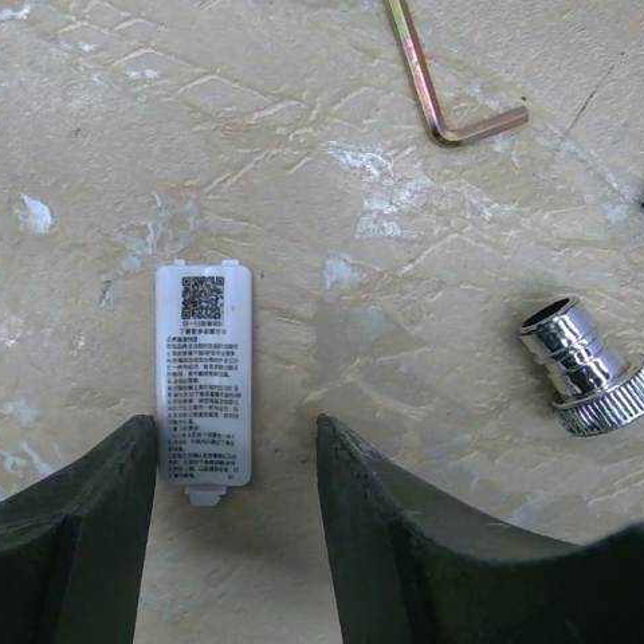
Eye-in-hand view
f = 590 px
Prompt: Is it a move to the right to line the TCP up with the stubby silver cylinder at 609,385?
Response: Yes

